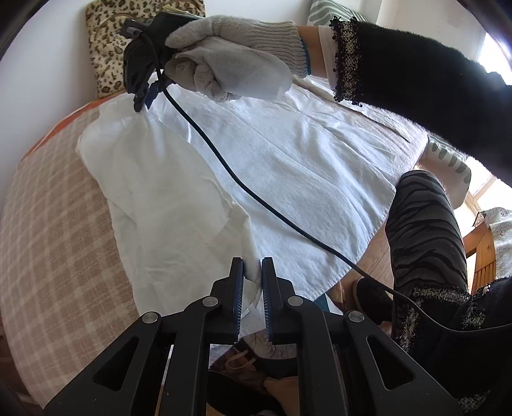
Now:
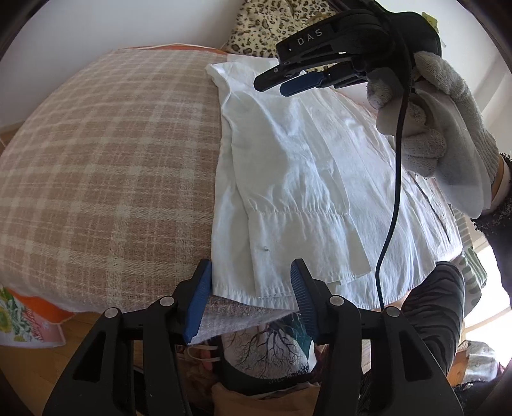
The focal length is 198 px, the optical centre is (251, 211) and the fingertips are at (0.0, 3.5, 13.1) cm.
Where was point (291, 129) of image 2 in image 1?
[158, 159]
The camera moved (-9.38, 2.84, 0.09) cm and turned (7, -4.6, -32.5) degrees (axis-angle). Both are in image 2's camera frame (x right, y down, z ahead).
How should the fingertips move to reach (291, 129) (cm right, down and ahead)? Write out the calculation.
Same point in image 1: (158, 159)
Lens distortion: too large to triangulate
Estimated depth ≈ 21.7 cm
Right of the camera ≈ 4.8 cm
Down from the camera ≈ -9.8 cm
Offset = (right, down, depth) − fingertips = (4.8, -9.8, 21.7) − (0.0, 3.5, 13.1) = (4.8, -13.3, 8.6) cm
Would the fingertips close on that exact spot? no
